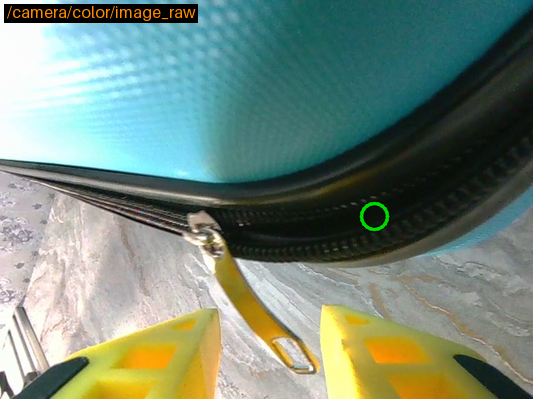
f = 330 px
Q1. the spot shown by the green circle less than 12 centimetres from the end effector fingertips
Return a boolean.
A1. true

